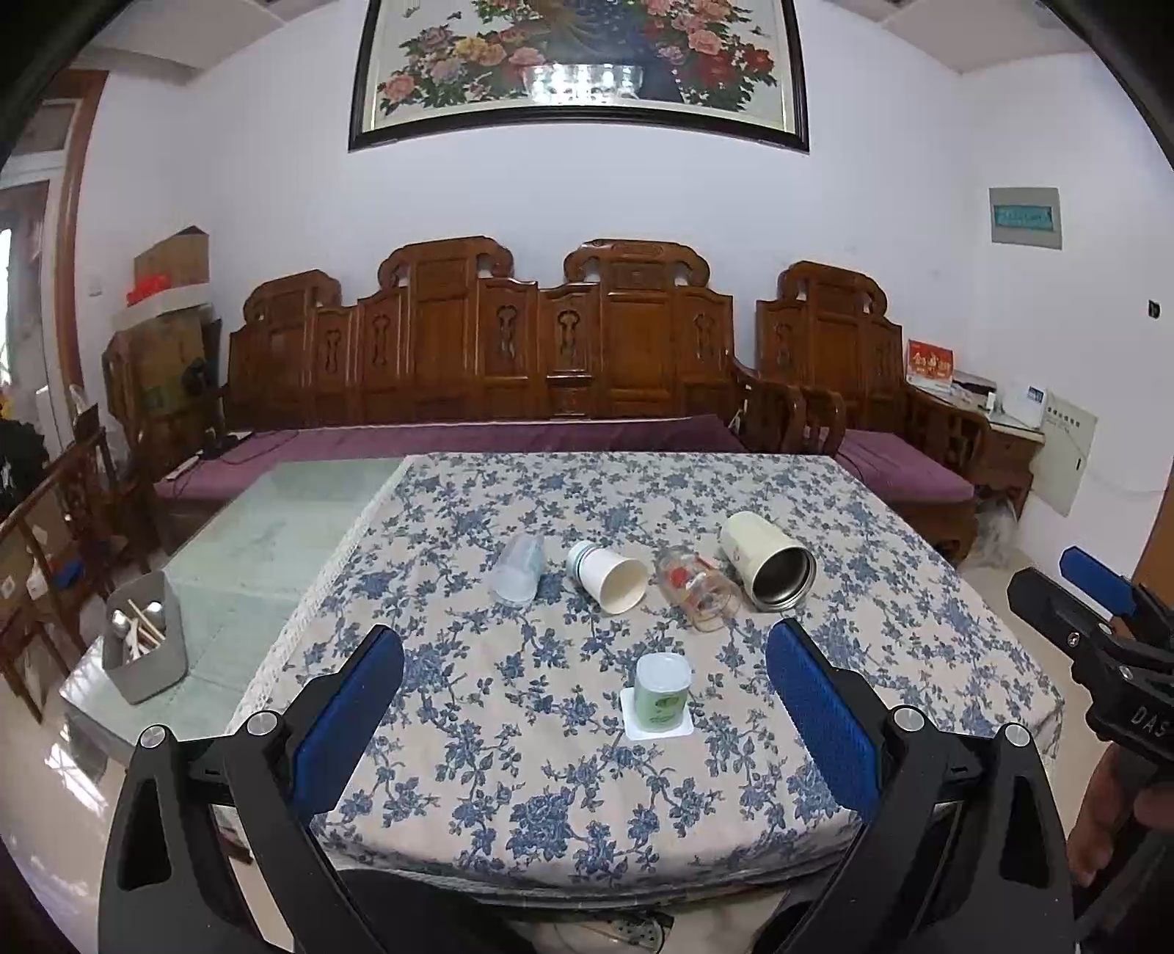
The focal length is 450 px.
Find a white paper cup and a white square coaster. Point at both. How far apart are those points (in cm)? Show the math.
White paper cup: at (608, 577), depth ≈ 49.1 cm
White square coaster: at (642, 734), depth ≈ 36.6 cm
Gap in the image plane ≈ 12.9 cm
Depth gap = 49.1 - 36.6 = 12.5 cm
Distance = sqrt(gap in the image plane^2 + depth gap^2) = sqrt(12.9^2 + 12.5^2) = 18.0 cm
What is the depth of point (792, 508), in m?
0.75
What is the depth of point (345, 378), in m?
1.53
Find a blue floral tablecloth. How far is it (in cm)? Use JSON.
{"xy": [514, 733], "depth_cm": 36.4}
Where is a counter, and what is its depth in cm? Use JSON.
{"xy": [953, 660], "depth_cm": 39.4}
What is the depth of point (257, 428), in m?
1.55
